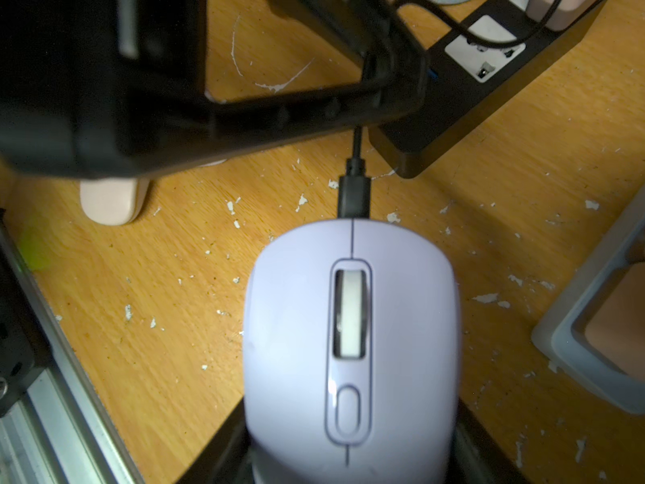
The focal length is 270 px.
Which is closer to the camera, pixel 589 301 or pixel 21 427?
pixel 589 301

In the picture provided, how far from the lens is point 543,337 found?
5.13 inches

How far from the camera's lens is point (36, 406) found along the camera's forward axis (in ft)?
0.73

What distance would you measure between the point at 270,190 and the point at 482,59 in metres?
0.16

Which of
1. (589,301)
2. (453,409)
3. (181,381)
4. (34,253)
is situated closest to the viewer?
(453,409)

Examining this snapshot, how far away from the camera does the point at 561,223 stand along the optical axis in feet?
0.51

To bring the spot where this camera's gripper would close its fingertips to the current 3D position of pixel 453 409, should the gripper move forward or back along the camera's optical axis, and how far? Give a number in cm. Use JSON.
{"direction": "back", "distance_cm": 3.0}

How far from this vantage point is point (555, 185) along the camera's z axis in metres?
0.16

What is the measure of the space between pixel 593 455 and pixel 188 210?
11.53 inches

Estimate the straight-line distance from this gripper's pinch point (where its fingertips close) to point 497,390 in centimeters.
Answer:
10.5

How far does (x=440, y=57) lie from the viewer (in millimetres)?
163

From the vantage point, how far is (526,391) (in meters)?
0.14

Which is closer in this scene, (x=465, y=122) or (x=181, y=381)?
(x=465, y=122)

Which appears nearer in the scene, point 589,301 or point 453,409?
point 453,409

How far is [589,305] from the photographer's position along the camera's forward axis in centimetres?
11.9

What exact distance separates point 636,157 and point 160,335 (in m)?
0.33

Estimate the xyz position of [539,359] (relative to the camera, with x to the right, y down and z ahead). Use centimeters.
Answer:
(12.2, 6.1, 14.4)

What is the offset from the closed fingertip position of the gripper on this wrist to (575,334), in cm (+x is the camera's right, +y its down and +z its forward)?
(10.5, -1.0, 2.3)

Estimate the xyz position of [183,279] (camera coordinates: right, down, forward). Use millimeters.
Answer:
(-105, 27, 215)

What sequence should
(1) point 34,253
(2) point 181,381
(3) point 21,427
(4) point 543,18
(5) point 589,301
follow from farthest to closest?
(1) point 34,253, (3) point 21,427, (2) point 181,381, (4) point 543,18, (5) point 589,301

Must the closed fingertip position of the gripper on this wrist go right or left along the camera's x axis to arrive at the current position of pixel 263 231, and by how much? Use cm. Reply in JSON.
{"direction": "left", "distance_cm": 5.5}

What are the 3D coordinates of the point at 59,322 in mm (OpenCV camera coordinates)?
(-215, 61, 237)

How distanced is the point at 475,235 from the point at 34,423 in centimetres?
34.4

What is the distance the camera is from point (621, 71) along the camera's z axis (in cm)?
16.2

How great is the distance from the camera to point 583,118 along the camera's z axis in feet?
0.53

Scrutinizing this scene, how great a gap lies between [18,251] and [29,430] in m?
0.14
